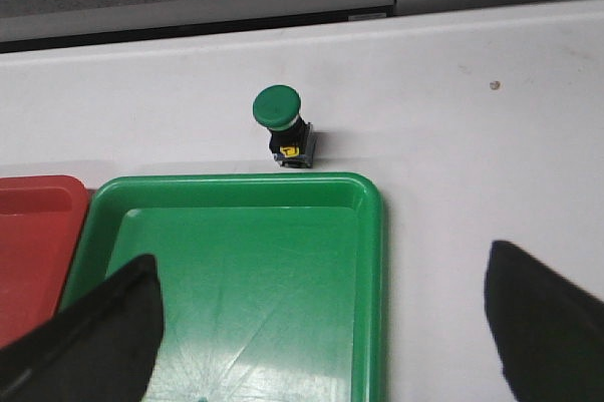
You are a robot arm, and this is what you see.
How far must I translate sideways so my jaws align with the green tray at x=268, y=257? Something like 4.5 centimeters left.
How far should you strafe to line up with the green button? Estimate: 3.6 centimeters left.
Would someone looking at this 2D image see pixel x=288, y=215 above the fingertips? Yep.
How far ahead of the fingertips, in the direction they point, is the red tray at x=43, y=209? About 30.8 centimeters.
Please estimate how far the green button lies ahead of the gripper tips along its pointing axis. 26.7 centimeters along the approach axis.
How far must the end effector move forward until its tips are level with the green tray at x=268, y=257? About 24.3 centimeters, forward only.
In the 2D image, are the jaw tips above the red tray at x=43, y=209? Nope.
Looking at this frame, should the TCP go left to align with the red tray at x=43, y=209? yep
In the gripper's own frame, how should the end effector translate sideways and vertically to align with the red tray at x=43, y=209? You'd move 25.6 centimeters left and 14.0 centimeters down.
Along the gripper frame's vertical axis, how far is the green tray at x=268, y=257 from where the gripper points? Move the gripper 14.9 centimeters down.
